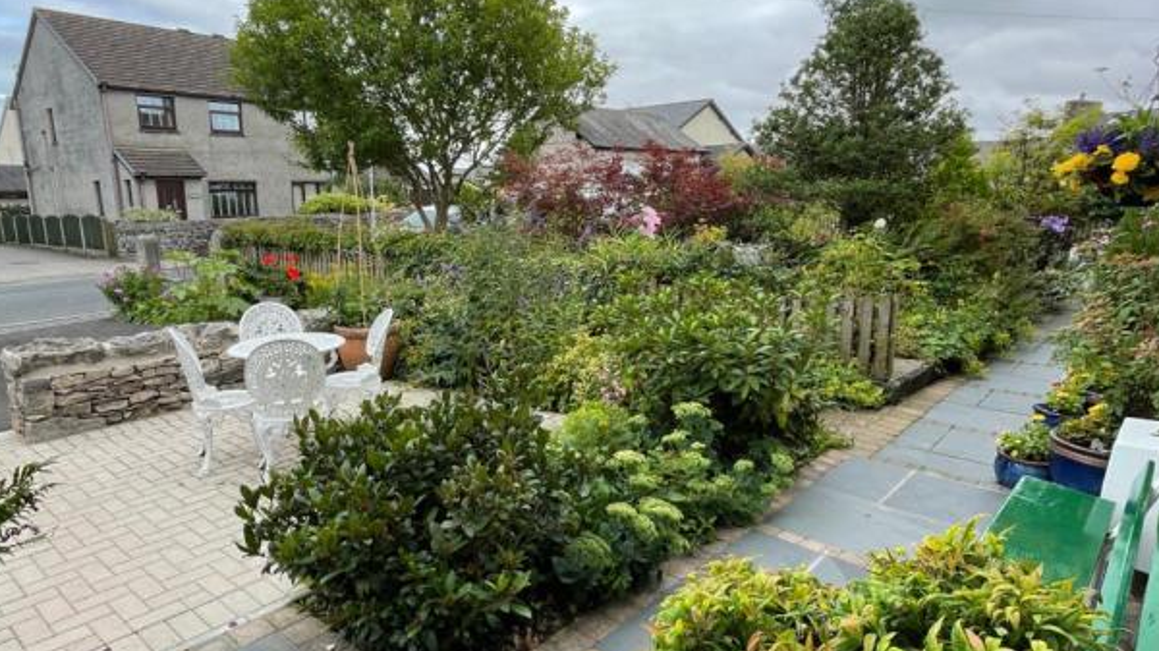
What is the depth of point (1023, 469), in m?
4.133
